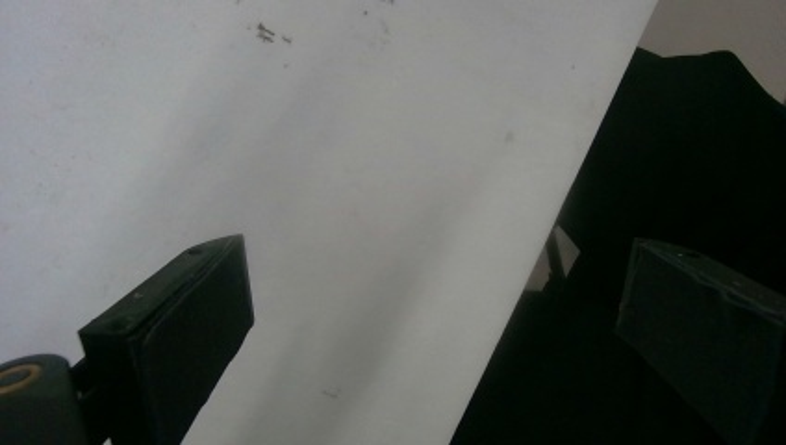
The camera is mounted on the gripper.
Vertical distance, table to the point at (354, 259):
0.0 inches.
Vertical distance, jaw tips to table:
3.0 inches.
